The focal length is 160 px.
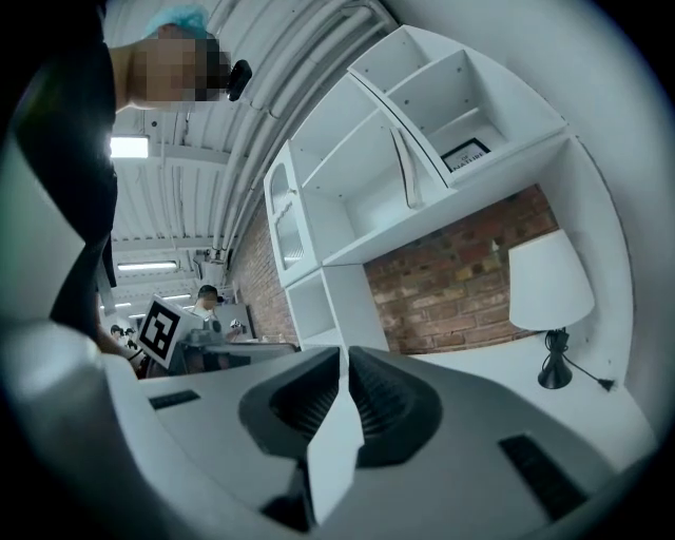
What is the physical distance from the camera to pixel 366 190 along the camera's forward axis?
0.65 metres

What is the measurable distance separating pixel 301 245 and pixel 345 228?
0.705 ft

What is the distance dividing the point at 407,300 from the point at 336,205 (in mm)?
522

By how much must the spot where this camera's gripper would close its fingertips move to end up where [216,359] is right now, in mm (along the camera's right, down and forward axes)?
(-129, 47, 27)

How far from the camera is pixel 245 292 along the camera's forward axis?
2.42 meters

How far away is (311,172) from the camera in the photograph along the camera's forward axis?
0.66 m

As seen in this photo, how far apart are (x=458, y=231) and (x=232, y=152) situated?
1.72 meters

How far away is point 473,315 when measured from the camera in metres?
0.46

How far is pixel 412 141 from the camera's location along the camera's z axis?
283 millimetres

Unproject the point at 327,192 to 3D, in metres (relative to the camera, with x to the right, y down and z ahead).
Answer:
(-0.059, -0.321, 0.641)

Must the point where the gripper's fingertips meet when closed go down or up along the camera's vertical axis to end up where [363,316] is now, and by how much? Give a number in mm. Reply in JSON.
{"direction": "down", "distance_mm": 129}

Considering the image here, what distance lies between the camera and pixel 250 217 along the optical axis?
6.641 ft

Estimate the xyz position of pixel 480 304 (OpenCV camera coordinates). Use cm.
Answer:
(48.1, 12.7, 44.1)

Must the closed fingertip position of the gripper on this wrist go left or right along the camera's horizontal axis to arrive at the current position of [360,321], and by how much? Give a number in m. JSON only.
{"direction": "right", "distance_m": 0.074}

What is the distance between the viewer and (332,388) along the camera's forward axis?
3.81 inches

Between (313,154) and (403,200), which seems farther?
(313,154)

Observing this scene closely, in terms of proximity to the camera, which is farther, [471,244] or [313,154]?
[313,154]

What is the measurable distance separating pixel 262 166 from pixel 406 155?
1.58m

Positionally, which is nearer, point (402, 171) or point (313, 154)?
point (402, 171)

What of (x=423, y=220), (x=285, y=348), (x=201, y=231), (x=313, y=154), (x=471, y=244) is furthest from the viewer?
(x=201, y=231)

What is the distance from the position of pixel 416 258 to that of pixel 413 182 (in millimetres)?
366

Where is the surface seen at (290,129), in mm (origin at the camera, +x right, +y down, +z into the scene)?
(-435, -1188, 1078)

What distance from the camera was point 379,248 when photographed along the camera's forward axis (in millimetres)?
509

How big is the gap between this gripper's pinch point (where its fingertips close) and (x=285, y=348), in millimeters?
101

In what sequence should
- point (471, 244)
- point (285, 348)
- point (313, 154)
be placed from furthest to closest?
1. point (313, 154)
2. point (471, 244)
3. point (285, 348)

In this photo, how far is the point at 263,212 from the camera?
169.0cm

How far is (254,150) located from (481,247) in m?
1.71
